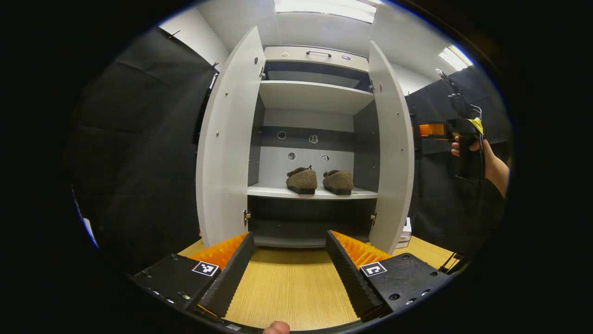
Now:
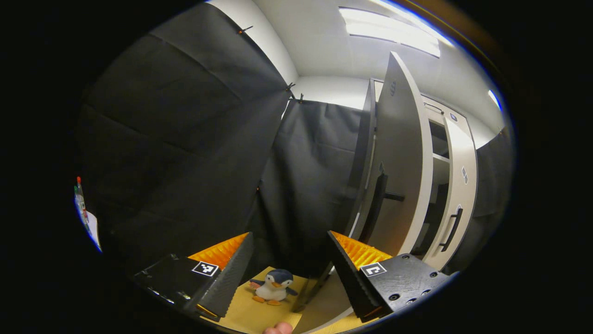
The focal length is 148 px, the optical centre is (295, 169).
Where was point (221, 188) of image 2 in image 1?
[167, 155]
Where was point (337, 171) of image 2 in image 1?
hidden
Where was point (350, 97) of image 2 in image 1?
hidden
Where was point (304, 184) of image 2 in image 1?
hidden
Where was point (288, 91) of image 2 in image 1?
[213, 69]
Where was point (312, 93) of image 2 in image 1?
hidden
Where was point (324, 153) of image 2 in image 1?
hidden
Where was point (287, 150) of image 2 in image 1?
hidden
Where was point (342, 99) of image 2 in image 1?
hidden
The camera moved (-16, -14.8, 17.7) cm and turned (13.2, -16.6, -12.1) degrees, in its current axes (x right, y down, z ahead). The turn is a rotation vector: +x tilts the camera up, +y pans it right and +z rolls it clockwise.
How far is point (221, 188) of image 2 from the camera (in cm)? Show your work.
Same point in image 1: (167, 155)
Lens distortion: too large to triangulate
Estimated depth ≈ 60.7 cm
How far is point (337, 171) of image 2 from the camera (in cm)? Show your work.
Same point in image 1: hidden, so can't triangulate
Estimated depth ≈ 87.6 cm
